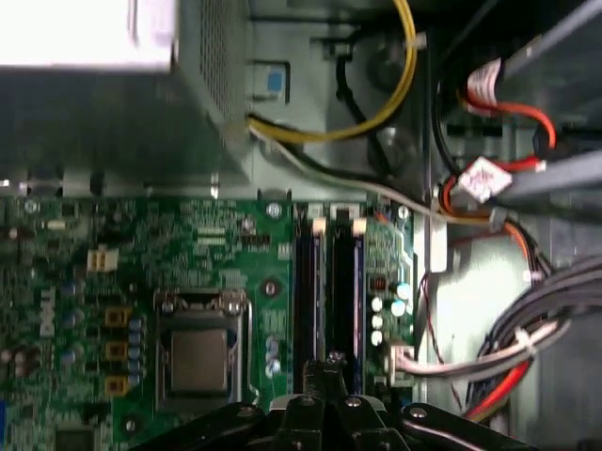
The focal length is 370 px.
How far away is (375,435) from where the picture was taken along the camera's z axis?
0.084 m

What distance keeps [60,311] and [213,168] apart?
124 mm

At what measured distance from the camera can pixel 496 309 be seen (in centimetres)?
22.9

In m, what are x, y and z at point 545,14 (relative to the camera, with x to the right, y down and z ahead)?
(0.087, -0.077, 0.131)

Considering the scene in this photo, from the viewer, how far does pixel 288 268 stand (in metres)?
0.209

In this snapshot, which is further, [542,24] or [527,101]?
[527,101]

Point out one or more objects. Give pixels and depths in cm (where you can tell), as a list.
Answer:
- like strip (306, 292): 20.3 cm
- processor socket (199, 357): 20.0 cm
- green motherboard (217, 244): 20.8 cm
- yellow cable (408, 66)

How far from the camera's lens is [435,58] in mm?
221

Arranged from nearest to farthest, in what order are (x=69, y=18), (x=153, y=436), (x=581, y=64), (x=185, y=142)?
(x=69, y=18) → (x=185, y=142) → (x=581, y=64) → (x=153, y=436)

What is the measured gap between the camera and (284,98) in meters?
0.222

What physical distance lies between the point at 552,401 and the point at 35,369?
305 mm

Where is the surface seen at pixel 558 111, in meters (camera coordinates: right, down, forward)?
(0.137, -0.063, 0.195)

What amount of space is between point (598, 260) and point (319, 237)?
0.403 feet

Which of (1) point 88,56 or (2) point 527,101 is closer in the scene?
(1) point 88,56

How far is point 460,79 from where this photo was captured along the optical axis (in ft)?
0.564

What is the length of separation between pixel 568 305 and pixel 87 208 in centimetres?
24.0

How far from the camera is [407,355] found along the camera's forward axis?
18.6 cm

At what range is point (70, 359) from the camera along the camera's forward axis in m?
0.200
